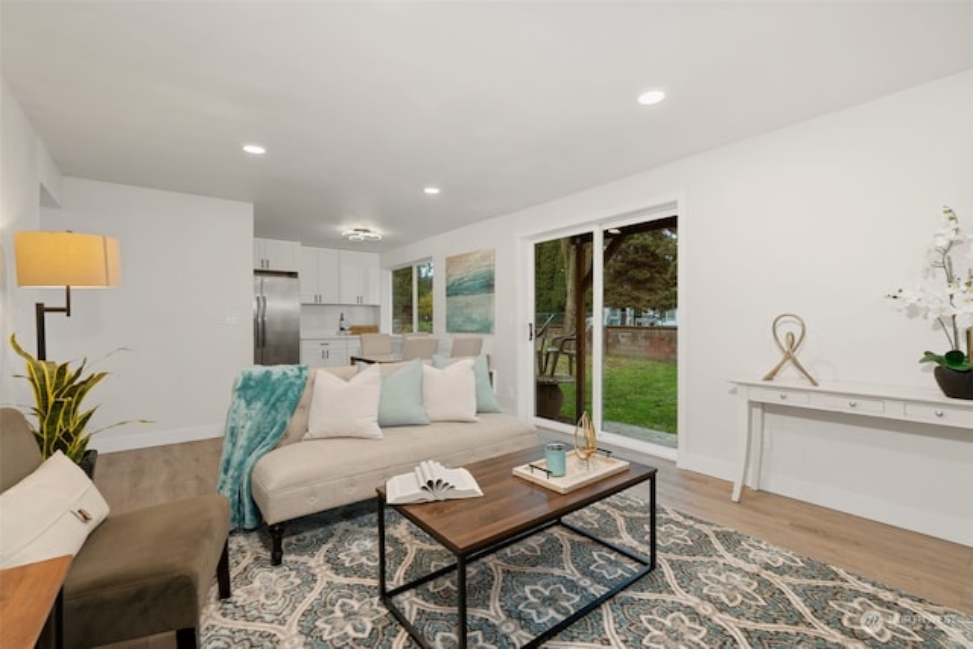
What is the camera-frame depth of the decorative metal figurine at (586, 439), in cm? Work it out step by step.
Opposite edges: (585, 411), (585, 460)
Actual size across the view ≈ 23.9 cm
Size in the image = 460 - 411 = 49 px
Focal length ≈ 440 px
Depth = focal length · actual size / size in the image = 440 · 23.9 / 49 = 214.6 cm
